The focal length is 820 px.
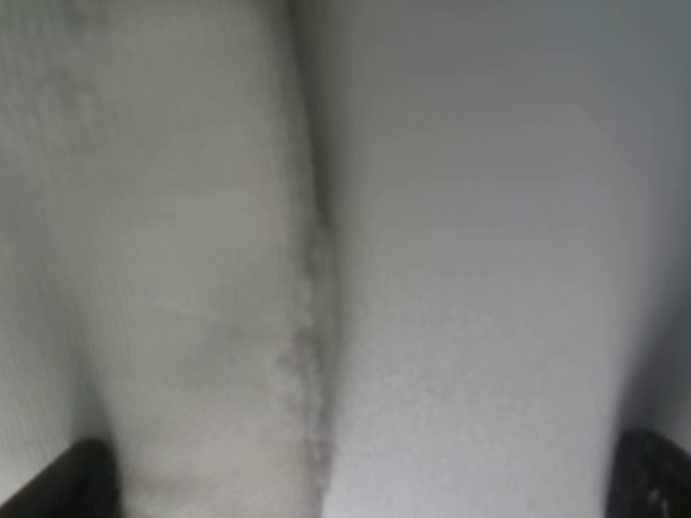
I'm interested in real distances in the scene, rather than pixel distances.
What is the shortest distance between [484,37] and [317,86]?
22mm

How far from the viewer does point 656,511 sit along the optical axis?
0.101m

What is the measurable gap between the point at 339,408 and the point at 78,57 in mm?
61

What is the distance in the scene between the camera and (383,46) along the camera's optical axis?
104mm

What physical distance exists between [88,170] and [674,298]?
8.1 centimetres

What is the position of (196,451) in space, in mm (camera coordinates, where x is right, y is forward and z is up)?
(-23, 124, -29)

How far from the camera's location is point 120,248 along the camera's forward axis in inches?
4.46

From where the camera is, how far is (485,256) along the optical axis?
0.369 ft

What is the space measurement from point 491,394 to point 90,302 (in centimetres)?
5.9

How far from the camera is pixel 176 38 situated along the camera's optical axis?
102 mm

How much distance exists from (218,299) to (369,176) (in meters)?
0.027

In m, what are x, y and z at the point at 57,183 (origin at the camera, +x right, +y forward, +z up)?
(-0.039, 0.110, 0.010)

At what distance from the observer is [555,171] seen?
0.108 m

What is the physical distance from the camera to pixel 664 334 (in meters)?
0.115

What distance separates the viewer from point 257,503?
0.414 feet

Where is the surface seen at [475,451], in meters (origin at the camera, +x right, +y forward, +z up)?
(0.019, 0.123, -0.029)

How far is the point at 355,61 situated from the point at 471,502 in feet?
0.223

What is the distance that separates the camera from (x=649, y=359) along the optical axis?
0.381ft
